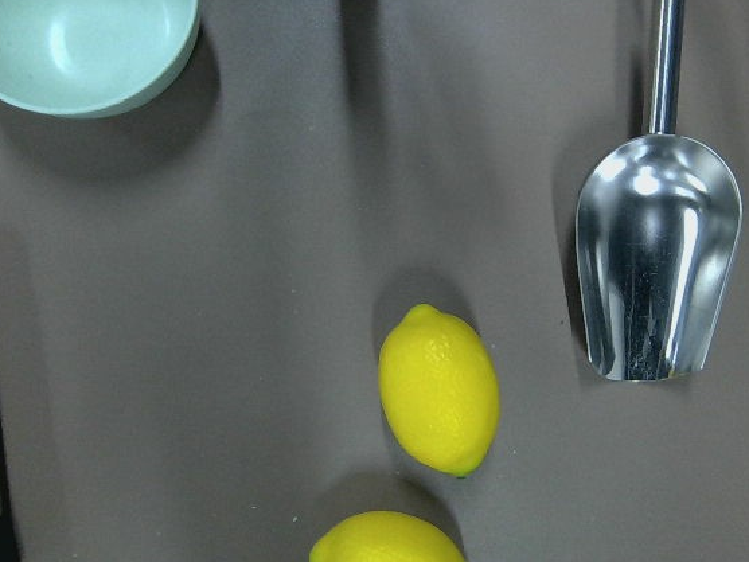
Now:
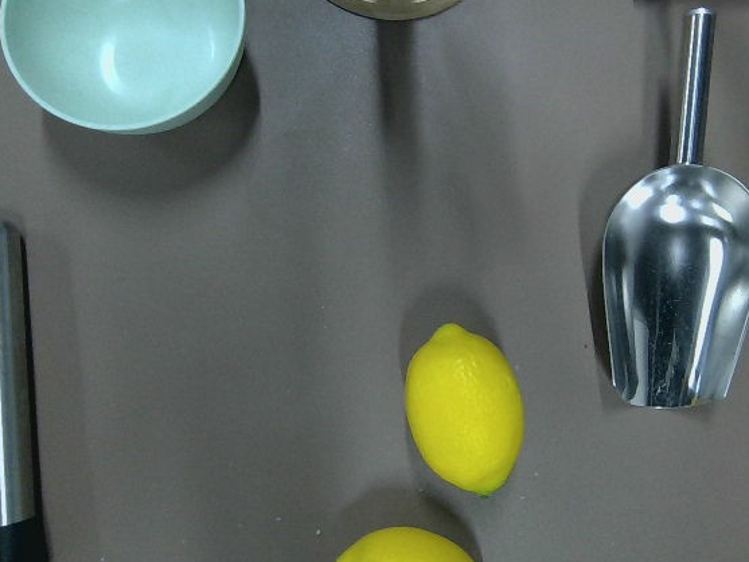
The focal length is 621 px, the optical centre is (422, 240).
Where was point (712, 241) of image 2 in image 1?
[686, 212]
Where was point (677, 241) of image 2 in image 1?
[651, 213]
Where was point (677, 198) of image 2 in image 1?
[650, 169]
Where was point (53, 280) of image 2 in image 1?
[10, 272]
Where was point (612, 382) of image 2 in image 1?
[588, 358]
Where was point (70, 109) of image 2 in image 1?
[18, 93]
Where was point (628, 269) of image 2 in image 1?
[602, 243]
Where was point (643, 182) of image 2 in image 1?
[615, 153]
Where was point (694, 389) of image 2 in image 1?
[671, 361]
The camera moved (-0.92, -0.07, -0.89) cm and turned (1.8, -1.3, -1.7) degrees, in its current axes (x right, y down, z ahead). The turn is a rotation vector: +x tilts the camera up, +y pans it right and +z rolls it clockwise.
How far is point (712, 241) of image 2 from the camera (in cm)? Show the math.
Match in image 1: (686, 212)
Lens distortion: small
With the camera's turn undone = (686, 212) rotated by (-1.8, 1.3, 1.7) degrees = (703, 239)
Parallax in x = 703 - 712 = -9 px, too small to triangulate
Depth by eye ≈ 36.8 cm
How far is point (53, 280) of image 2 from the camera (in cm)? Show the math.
Match in image 1: (10, 272)
Lens distortion: small
With the camera's turn undone = (10, 272) rotated by (-1.8, 1.3, 1.7) degrees = (28, 279)
Parallax in x = 28 - 53 = -25 px
Pixels from centre = 28 - 422 = -394 px
Depth = (focal length * move right - pixels from centre * move ahead) / parallax = (621 * (-0.92) - (-394) * (-0.89)) / (-25) = (-571.32 - 350.66) / (-25) = -921.98 / (-25) = 36.9 cm
